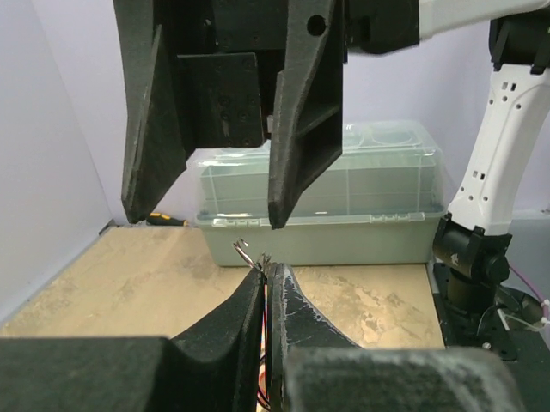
Q: I'd like the distance from the camera to the spot at pixel (334, 148).
A. 10 centimetres
B. 18 centimetres
A: B. 18 centimetres
Q: Straight-line distance, the spot at pixel (158, 239) to the spot at pixel (334, 148)?
A. 18 centimetres
B. 46 centimetres
C. 71 centimetres
D. 29 centimetres
A: C. 71 centimetres
Q: Looking at this photo, would you say the spot at pixel (159, 350) is nearer to the camera than the spot at pixel (44, 304)?
A. No
B. Yes
A: B. Yes
Q: Checking: how far is the spot at pixel (158, 239) from my camera right now?
A. 40 centimetres
B. 83 centimetres
C. 173 centimetres
D. 361 centimetres
A: B. 83 centimetres
Q: Report the depth value at the spot at pixel (259, 116).
A. 19 centimetres
B. 7 centimetres
C. 14 centimetres
D. 10 centimetres
A: A. 19 centimetres
Q: Determine whether the spot at pixel (216, 71) or the spot at pixel (478, 391) is closer to the camera.
A. the spot at pixel (478, 391)
B. the spot at pixel (216, 71)
A: A. the spot at pixel (478, 391)
